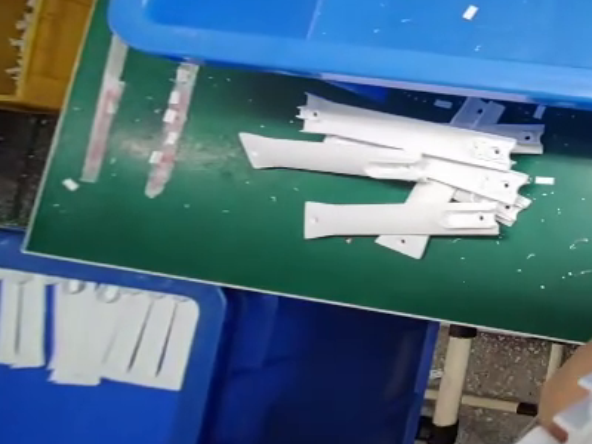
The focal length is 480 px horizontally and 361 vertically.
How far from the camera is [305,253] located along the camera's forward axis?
12.15 inches

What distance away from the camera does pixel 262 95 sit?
33.2 cm

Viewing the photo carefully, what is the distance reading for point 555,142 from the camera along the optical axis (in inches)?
8.53

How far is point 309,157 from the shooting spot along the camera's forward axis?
11.31 inches

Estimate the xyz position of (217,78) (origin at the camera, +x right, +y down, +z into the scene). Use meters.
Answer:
(-0.040, -0.108, 0.351)

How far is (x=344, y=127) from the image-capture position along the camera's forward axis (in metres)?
0.27

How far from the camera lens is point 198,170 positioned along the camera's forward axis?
0.36 m

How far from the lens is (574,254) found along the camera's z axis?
0.688 feet

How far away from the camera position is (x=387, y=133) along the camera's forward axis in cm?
24.9

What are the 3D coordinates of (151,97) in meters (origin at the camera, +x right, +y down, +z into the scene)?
(-0.072, -0.095, 0.377)

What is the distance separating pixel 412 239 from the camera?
26.2cm

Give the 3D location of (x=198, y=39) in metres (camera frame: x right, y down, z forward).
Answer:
(-0.033, -0.091, 0.236)
